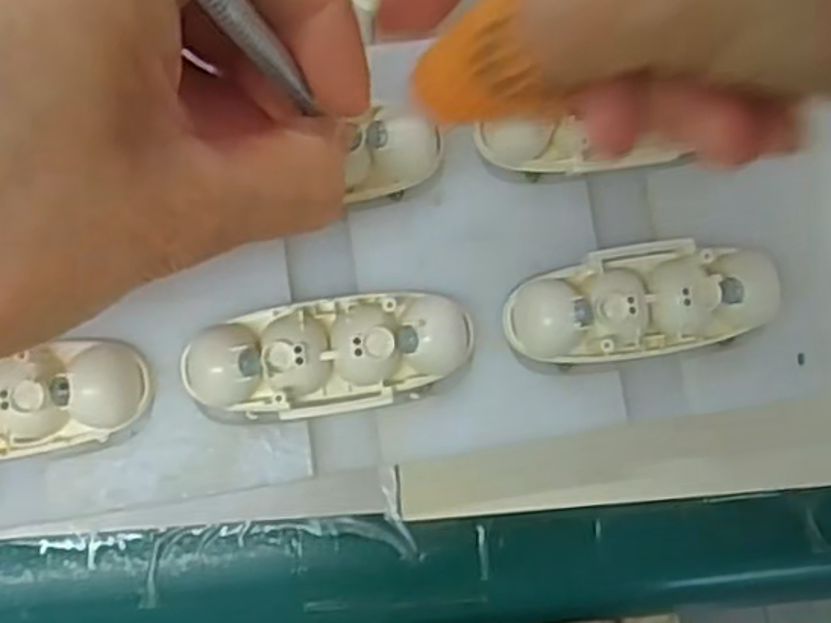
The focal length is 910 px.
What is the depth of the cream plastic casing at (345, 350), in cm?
20.4
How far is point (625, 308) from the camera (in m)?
0.20
